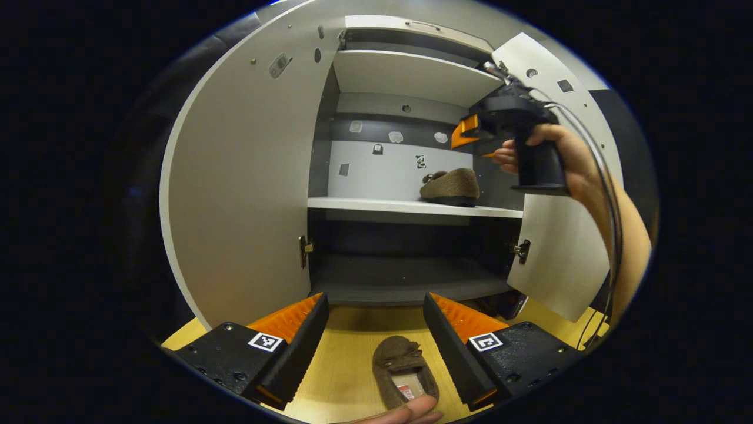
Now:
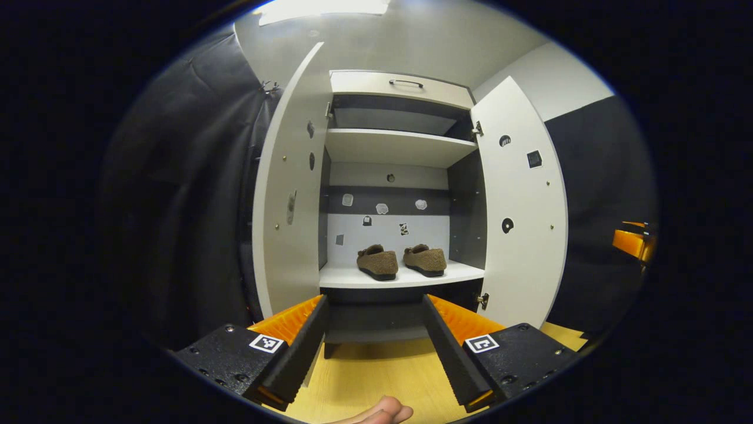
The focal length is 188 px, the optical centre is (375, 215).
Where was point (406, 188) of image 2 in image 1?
[424, 119]
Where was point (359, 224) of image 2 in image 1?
[368, 153]
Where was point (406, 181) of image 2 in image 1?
[424, 113]
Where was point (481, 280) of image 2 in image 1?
[519, 222]
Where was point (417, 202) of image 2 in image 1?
[437, 135]
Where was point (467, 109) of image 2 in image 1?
[488, 53]
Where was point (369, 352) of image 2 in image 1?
[368, 317]
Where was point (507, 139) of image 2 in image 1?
[533, 71]
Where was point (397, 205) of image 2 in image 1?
[413, 136]
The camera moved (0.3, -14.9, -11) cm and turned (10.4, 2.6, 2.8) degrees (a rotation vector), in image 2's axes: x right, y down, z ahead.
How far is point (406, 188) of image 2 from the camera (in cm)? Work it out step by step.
Match in image 1: (424, 119)
Lens distortion: too large to triangulate
Depth ≈ 74.3 cm
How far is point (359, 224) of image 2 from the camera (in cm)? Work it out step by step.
Match in image 1: (368, 153)
Lens distortion: too large to triangulate
Depth ≈ 71.2 cm
